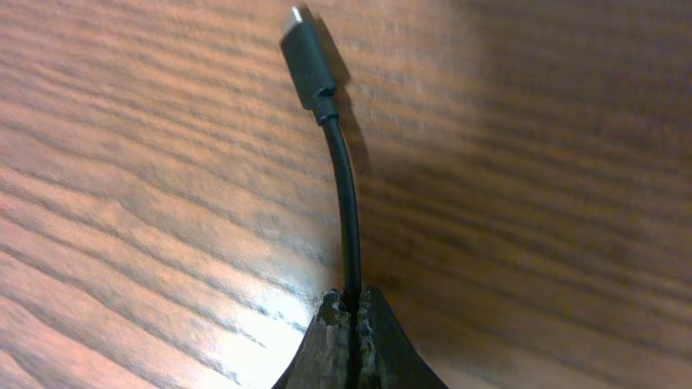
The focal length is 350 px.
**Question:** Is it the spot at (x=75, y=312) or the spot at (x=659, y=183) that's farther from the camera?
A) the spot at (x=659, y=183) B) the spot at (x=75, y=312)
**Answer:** B

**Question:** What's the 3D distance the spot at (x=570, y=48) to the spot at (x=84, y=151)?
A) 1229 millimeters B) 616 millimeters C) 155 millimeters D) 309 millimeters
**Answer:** C

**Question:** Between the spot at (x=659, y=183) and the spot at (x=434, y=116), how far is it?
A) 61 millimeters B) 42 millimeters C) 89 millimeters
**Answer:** A

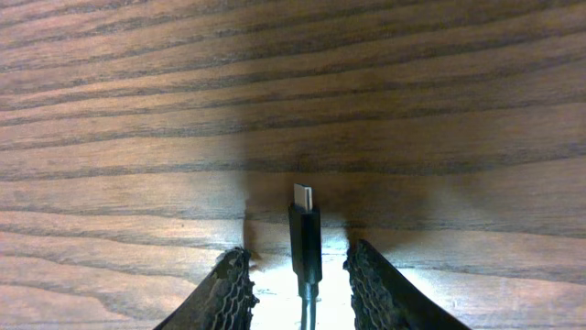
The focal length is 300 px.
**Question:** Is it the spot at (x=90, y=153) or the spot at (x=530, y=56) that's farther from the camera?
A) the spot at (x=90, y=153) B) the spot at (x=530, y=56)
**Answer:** A

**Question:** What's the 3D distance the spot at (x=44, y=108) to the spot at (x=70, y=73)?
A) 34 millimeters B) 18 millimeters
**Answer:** B

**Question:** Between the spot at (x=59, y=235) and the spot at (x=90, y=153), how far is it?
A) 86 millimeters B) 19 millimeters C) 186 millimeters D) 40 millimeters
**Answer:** D

